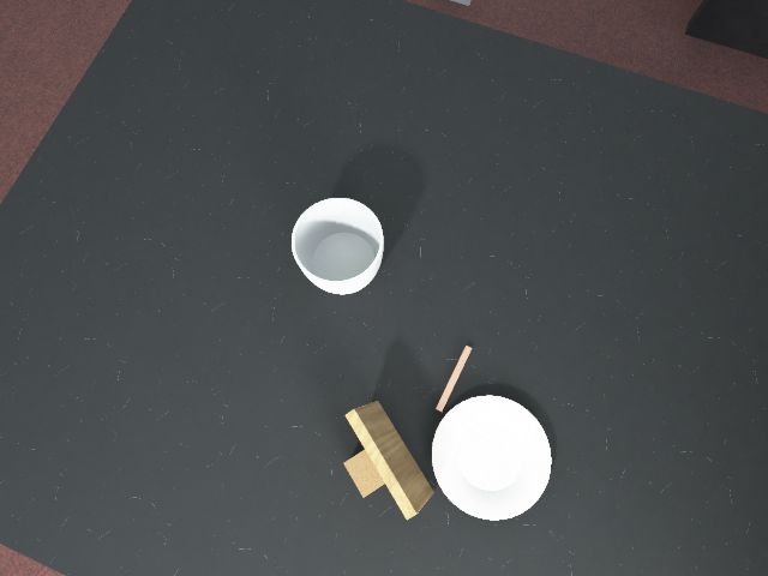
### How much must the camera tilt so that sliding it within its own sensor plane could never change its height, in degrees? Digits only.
16

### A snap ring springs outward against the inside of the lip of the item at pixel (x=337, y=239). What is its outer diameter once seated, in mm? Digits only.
112

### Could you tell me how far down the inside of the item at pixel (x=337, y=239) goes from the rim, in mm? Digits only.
88

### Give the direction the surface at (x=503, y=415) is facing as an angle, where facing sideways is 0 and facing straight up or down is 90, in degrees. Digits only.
68

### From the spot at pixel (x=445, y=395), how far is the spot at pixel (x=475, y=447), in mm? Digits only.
76

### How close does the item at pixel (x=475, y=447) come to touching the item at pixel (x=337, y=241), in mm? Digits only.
202

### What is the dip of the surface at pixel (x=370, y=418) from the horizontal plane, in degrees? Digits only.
70

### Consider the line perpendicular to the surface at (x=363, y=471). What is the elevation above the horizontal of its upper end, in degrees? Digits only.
90

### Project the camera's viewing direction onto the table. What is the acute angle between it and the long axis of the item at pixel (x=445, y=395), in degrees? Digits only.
31

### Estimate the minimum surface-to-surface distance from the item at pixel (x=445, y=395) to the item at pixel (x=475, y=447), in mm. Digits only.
11

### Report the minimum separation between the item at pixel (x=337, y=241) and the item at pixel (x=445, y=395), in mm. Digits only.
158

